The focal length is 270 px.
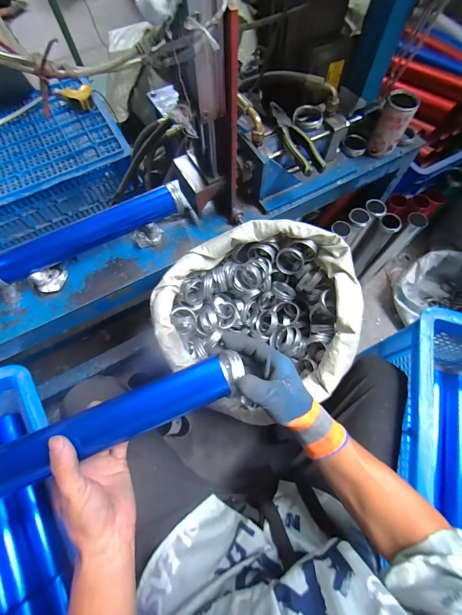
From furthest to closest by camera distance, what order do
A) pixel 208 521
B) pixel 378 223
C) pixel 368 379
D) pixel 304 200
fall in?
pixel 378 223, pixel 304 200, pixel 368 379, pixel 208 521

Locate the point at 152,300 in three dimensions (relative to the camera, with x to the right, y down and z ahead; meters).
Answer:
(-0.145, -0.013, 0.507)

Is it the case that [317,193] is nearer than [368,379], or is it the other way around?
[368,379]

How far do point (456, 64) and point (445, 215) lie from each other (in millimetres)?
456

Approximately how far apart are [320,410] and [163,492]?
31.5 cm

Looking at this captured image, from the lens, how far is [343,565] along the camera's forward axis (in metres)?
0.28

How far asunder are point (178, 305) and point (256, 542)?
42.5cm

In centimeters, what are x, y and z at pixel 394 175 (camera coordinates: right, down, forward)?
(43.4, -35.3, 72.6)

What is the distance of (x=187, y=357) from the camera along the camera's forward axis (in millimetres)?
491

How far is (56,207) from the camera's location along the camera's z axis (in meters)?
0.85

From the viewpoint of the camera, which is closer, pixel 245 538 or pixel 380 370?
pixel 245 538

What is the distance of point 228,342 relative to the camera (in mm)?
349

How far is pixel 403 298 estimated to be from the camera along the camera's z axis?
0.95 m

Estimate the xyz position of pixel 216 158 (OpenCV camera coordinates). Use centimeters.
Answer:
(-2.5, -25.0, 45.6)

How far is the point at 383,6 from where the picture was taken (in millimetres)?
500

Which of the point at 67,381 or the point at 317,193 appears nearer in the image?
the point at 317,193

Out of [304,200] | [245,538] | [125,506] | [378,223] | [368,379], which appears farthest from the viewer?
[378,223]

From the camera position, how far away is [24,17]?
1662 mm

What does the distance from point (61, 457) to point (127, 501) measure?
9.8 cm

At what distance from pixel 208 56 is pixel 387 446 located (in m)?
0.62

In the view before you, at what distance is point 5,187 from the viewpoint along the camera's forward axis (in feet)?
2.49

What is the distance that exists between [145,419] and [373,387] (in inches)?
16.06

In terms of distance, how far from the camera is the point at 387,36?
528 mm
